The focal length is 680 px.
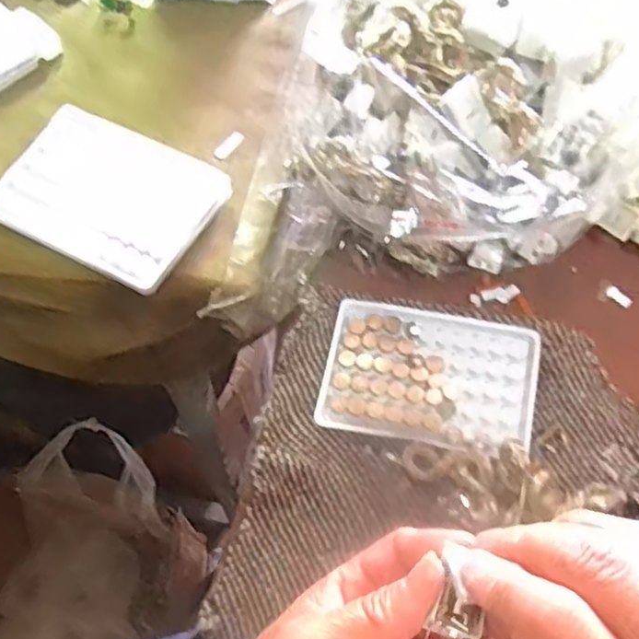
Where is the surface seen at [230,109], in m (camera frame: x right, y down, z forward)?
(-0.063, -0.141, 0.524)

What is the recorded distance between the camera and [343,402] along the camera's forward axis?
41.3 cm

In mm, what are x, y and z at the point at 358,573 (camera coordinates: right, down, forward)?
(15, 97, 244)

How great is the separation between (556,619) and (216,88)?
1.526ft

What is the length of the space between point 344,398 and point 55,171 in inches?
9.40

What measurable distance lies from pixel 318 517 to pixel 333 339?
117 millimetres

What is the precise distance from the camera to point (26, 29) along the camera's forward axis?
1.860 feet

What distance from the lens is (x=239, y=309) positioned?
0.43 metres

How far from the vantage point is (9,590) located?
940mm

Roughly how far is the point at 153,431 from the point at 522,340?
2.089 ft

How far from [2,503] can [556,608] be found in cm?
102.0

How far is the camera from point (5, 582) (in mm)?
947

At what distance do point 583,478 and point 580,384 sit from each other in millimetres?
60

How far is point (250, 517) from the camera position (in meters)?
0.38

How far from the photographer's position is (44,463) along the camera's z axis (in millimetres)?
841

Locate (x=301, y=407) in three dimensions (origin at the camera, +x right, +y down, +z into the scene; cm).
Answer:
(-1.1, 5.8, 42.2)

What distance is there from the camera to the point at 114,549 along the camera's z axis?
3.027 ft

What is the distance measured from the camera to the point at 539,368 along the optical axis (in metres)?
0.43
